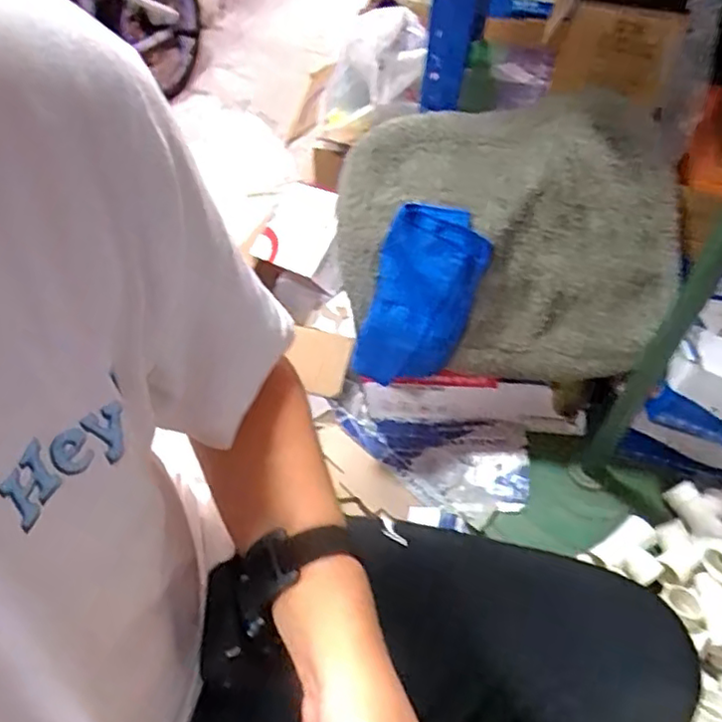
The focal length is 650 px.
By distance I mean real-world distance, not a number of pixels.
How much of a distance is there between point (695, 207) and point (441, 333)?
506mm

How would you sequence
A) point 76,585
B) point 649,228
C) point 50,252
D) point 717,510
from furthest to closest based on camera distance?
1. point 717,510
2. point 649,228
3. point 76,585
4. point 50,252

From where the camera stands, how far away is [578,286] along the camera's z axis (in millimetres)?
1013

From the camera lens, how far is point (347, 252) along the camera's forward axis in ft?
3.297

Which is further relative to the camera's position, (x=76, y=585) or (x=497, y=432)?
(x=497, y=432)

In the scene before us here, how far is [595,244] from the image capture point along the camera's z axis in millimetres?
989

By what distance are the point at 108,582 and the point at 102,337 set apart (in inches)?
5.15

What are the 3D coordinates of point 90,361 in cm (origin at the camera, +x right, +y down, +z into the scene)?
(-10.8, 0.0, 25.9)

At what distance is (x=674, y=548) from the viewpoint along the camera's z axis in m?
1.063

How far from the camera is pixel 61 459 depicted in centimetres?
27.0

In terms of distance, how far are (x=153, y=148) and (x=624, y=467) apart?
1.102 m

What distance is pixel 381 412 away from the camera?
1.282 m

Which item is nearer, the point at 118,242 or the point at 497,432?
the point at 118,242

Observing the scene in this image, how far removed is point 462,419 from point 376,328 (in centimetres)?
31.6

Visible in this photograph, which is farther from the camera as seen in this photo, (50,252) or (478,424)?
(478,424)

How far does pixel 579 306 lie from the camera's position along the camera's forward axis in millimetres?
1024

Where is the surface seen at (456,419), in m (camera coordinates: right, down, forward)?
(0.186, 0.113, 1.254)

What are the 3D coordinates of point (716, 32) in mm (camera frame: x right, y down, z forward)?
(562, -519, 1020)

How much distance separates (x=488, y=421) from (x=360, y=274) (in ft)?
1.409

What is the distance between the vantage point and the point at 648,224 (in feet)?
3.284

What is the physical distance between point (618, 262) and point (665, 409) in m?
0.268

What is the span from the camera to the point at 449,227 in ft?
3.187

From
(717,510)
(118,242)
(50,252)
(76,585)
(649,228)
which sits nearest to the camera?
(50,252)
